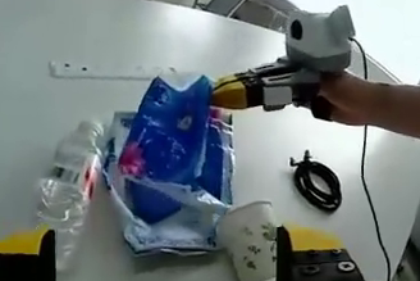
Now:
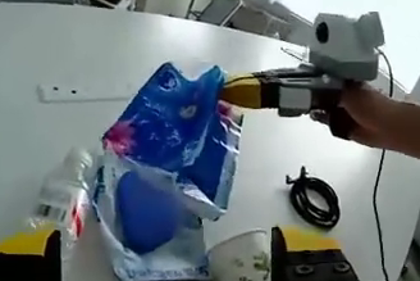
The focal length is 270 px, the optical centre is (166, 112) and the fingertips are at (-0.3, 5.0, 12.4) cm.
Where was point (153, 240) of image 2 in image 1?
[162, 210]
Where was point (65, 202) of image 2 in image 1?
[79, 165]
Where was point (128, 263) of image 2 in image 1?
[138, 230]
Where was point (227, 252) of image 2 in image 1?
[236, 220]
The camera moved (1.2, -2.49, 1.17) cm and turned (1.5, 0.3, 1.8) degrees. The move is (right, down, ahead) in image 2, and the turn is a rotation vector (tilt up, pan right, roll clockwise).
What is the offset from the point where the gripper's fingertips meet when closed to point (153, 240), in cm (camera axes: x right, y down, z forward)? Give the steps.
In image 1: (162, 210)
Lens distortion: too large to triangulate
Depth ≈ 27.3 cm
Right of the camera ≈ -1.4 cm
Down from the camera ≈ 14.1 cm
From the fingertips = (right, down, depth) − fingertips = (-1.4, 14.1, 27.3) − (-0.3, 5.0, 12.4) = (-1.1, 9.1, 14.9) cm
Would closing now pinch that exact spot? no
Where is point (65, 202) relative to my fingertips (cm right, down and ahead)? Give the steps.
In image 1: (79, 165)
Lens distortion: too large to triangulate
Depth ≈ 23.0 cm
Right of the camera ≈ -9.3 cm
Down from the camera ≈ 8.4 cm
From the fingertips = (right, down, depth) − fingertips = (-9.3, 8.4, 23.0) − (-0.3, 5.0, 12.4) = (-9.0, 3.4, 10.6) cm
Would closing now pinch that exact spot? no
